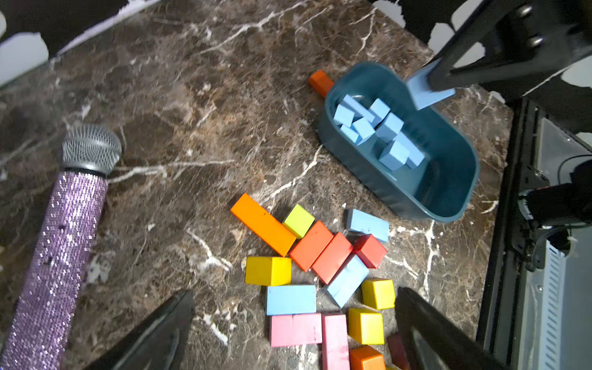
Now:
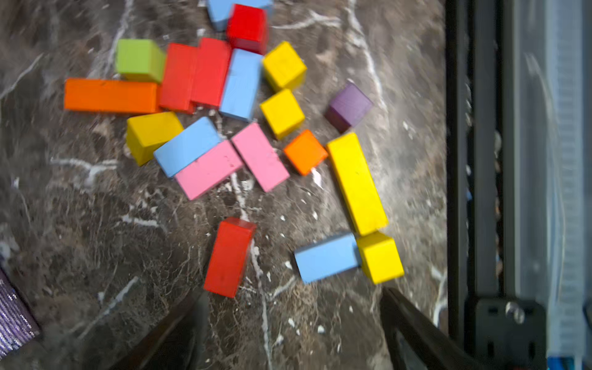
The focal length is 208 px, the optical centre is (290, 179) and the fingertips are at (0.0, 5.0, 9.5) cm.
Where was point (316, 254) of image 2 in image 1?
out of view
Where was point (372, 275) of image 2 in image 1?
out of view
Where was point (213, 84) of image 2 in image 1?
[330, 265]
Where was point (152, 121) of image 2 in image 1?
[281, 263]
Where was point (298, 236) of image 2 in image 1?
out of view
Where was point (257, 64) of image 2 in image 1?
[364, 275]
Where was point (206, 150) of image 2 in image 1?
[304, 312]
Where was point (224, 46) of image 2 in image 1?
[349, 247]
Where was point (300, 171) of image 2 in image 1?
out of view
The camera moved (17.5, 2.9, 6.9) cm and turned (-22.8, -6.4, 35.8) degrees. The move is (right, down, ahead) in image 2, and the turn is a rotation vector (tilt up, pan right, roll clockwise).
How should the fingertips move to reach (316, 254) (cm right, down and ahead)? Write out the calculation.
Match in image 1: out of view, so can't triangulate
Depth: about 19.6 cm
Right of the camera: about 2.5 cm
Down from the camera: about 6.6 cm
Offset = (right, down, depth) - fingertips = (2.5, 6.6, 19.6) - (0.0, 5.0, 9.5) = (2.5, 1.6, 10.1) cm
Would the fingertips close on that exact spot? no
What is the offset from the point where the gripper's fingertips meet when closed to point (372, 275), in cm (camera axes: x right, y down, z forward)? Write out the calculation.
Match in image 1: out of view, so can't triangulate
Depth: about 18.2 cm
Right of the camera: about 7.2 cm
Down from the camera: about 7.8 cm
Offset = (right, down, depth) - fingertips = (7.2, 7.8, 18.2) - (0.0, 5.0, 9.5) = (7.2, 2.8, 8.7) cm
Would the fingertips close on that exact spot? no
